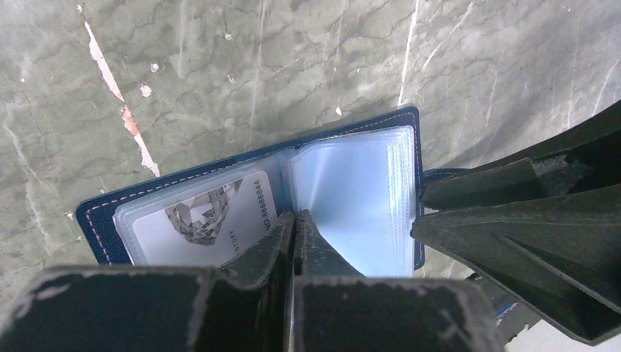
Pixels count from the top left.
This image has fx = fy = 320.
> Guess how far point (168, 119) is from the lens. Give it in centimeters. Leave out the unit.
11.8
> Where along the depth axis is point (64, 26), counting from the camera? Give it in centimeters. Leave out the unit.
9.6
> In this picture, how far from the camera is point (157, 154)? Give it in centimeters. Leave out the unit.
11.9
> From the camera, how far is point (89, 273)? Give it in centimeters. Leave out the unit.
3.4
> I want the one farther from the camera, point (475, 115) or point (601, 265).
point (475, 115)
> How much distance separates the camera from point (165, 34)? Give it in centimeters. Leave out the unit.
10.9
